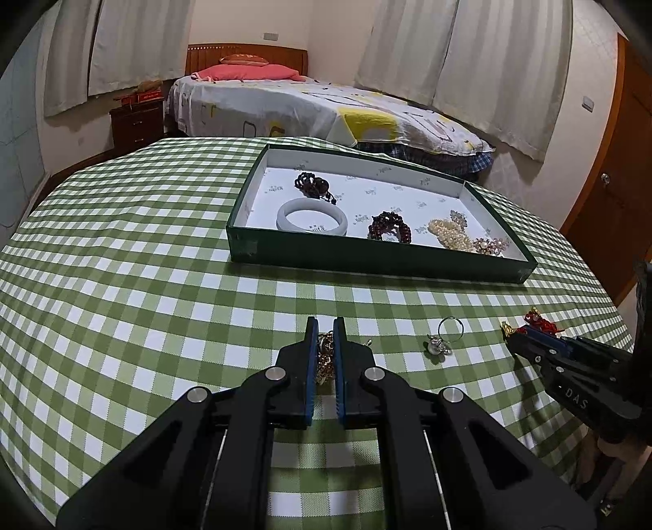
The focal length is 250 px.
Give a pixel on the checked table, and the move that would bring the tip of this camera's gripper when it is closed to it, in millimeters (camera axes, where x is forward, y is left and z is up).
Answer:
[122, 285], offset (19, 160, 17)

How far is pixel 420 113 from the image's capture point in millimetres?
1156

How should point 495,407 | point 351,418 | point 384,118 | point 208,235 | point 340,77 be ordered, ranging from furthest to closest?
1. point 340,77
2. point 384,118
3. point 208,235
4. point 495,407
5. point 351,418

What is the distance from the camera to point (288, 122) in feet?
2.007

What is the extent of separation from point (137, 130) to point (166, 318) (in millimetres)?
2068

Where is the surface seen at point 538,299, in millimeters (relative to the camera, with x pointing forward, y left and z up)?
(225, -261, -45)

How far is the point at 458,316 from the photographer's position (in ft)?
0.620

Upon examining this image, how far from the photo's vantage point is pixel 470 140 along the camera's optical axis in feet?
3.685

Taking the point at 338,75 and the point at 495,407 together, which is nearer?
the point at 495,407

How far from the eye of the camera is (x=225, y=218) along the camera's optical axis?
23.2 cm

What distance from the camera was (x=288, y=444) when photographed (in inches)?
4.06

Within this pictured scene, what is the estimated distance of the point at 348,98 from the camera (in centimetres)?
81.3

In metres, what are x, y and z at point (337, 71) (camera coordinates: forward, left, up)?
(2.002, -0.110, 1.933)

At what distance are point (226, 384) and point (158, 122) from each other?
2.144 metres

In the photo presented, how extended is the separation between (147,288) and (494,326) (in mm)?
292

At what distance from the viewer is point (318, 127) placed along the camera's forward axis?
54.5cm

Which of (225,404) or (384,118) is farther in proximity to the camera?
(384,118)

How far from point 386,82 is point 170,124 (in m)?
1.919
